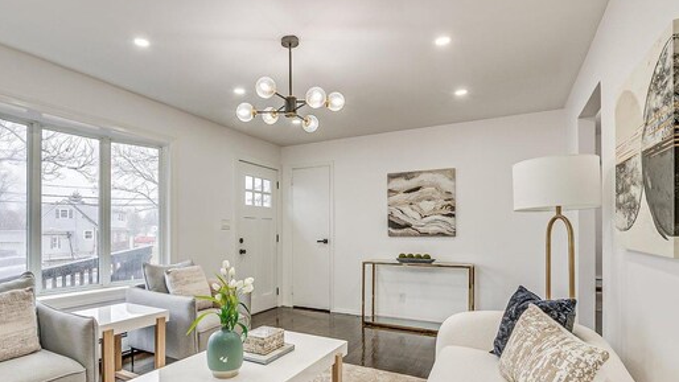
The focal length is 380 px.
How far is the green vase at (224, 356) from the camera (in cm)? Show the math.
Endpoints: (224, 328), (224, 378)
Actual size: about 23.7 cm
Apparent size = 378 - 328 = 50 px
Depth = focal length * actual size / apparent size = 380 * 23.7 / 50 = 180.1 cm
